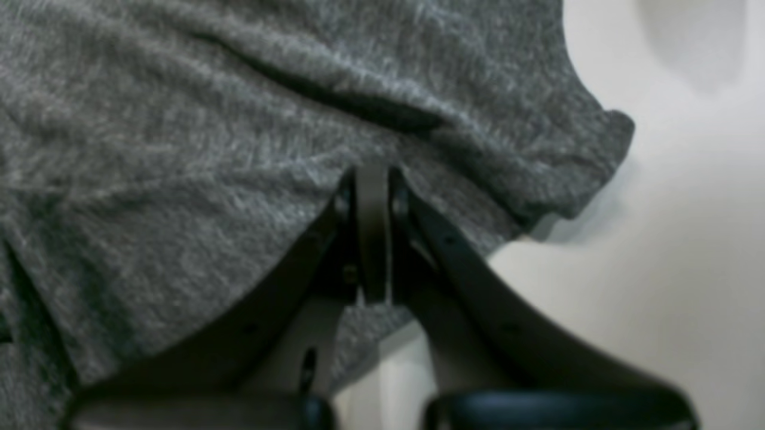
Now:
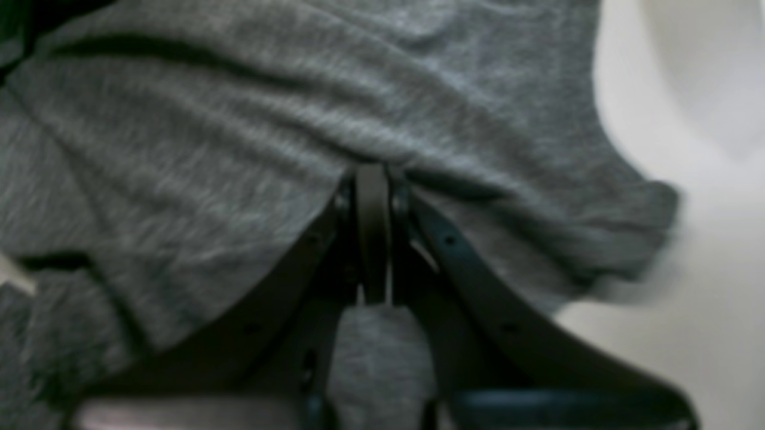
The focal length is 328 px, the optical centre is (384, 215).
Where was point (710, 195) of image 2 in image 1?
[663, 129]
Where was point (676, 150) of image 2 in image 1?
[634, 79]
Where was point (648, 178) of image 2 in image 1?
[604, 106]
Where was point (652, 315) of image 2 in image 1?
[589, 253]
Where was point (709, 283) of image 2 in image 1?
[649, 221]
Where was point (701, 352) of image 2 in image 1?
[633, 288]
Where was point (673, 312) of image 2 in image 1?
[610, 249]
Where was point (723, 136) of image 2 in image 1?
[685, 65]
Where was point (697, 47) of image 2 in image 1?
out of view
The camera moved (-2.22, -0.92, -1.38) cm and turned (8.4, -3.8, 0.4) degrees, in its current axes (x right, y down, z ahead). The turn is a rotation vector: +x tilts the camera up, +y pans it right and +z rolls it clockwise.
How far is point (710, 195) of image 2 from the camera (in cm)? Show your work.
In image 1: (663, 129)
Lens distortion: small
Corrected for the turn = (663, 129) rotated by (-8.4, 3.8, -0.4) degrees = (693, 173)
Parallax in y = 173 - 195 = -22 px
Pixels from centre = 173 - 215 = -42 px
Depth = (focal length × move down - pixels from centre × move ahead) / parallax = (328 × (-0.92) - (-42) × (-1.38)) / (-22) = (-301.76 - 57.96) / (-22) = -359.72 / (-22) = 16.4 cm
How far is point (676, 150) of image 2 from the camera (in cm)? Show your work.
In image 1: (634, 79)
Lens distortion: small
Corrected for the turn = (634, 79) rotated by (-8.4, 3.8, -0.4) degrees = (656, 125)
Parallax in y = 125 - 150 = -25 px
Pixels from centre = 125 - 215 = -90 px
Depth = (focal length × move down - pixels from centre × move ahead) / parallax = (328 × (-0.92) - (-90) × (-1.38)) / (-25) = (-301.76 - 124.2) / (-25) = -425.96 / (-25) = 17.0 cm
